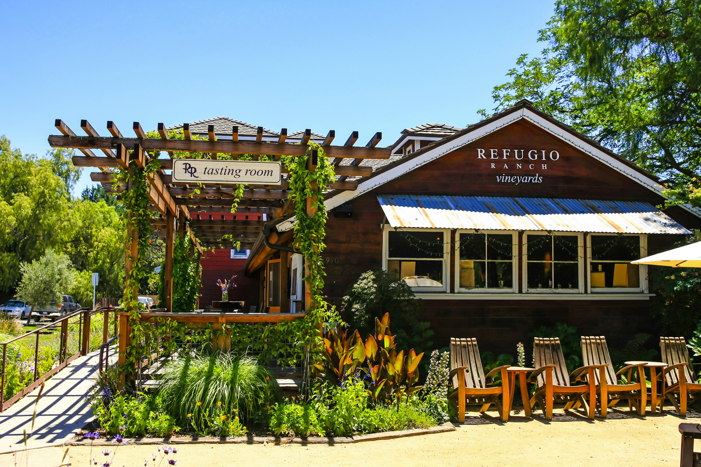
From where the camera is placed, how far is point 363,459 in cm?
516

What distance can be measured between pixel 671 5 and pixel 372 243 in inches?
502

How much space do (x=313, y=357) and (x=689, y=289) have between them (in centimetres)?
656

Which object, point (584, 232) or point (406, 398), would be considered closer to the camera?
point (406, 398)

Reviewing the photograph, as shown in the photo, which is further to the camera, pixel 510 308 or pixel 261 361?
pixel 510 308

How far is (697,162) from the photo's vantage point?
17.4m

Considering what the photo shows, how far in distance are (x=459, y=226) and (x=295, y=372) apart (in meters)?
3.53

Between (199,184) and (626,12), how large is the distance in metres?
13.9

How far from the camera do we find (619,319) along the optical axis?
33.3ft

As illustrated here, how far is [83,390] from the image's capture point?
24.3ft

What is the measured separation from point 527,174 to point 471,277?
7.89 feet

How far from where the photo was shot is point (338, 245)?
942cm

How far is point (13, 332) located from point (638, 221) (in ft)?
46.6

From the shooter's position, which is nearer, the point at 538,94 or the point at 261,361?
the point at 261,361

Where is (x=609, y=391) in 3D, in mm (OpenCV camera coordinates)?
(3460, 2113, 7277)

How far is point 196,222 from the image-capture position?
39.9 feet

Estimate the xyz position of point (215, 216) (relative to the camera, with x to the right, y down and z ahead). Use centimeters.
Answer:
(-507, -64, 2045)

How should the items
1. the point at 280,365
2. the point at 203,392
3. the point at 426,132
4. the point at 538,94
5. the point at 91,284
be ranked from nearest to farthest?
the point at 203,392, the point at 280,365, the point at 426,132, the point at 538,94, the point at 91,284

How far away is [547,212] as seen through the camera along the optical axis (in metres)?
9.76

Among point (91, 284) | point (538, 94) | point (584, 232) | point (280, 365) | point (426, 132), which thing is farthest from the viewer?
point (91, 284)

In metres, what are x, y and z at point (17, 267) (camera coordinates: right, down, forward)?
(-18.18, 1.84, 29.72)

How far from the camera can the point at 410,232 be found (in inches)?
383

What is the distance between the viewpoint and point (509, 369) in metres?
7.02
